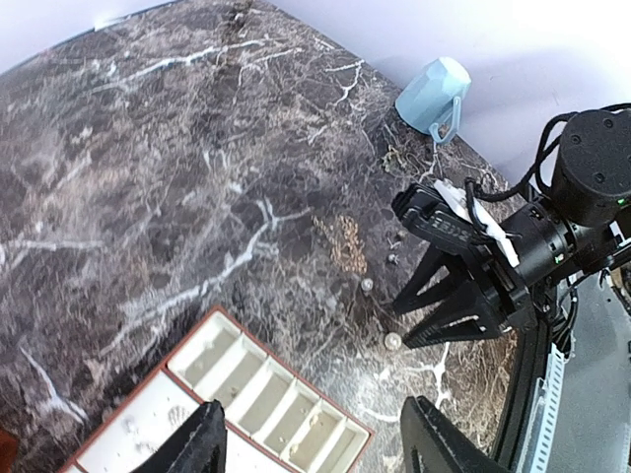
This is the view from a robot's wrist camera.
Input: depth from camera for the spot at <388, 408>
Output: approx. 264 mm
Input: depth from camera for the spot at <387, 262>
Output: approx. 339 mm
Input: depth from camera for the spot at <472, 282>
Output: approx. 213 mm
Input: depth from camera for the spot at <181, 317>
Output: approx. 237 mm
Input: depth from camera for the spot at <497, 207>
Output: approx. 484 mm
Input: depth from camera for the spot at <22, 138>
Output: approx. 239 mm
